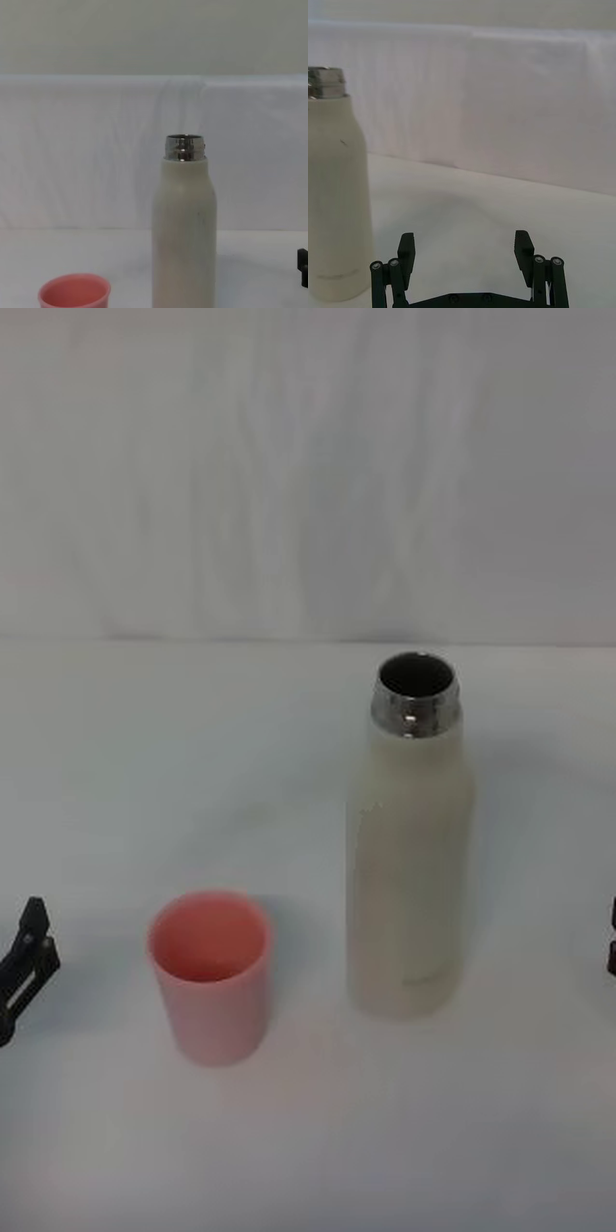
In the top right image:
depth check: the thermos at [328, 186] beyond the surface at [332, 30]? No.
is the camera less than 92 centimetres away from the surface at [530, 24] Yes.
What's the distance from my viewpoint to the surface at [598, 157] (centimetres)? 49.1
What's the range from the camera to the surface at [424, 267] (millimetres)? 299
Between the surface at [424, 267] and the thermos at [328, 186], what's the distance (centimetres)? 16.0
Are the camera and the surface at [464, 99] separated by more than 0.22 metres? Yes.
